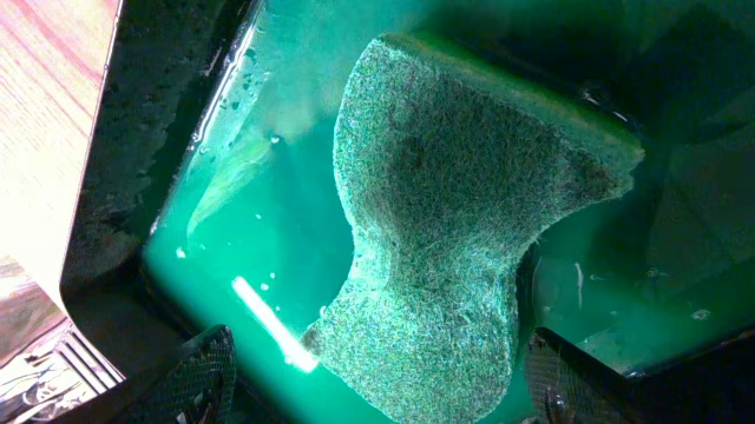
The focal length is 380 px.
The gap between the jaw tips and the rectangular green tray seen at x=277, y=177 is about 82 millimetres.
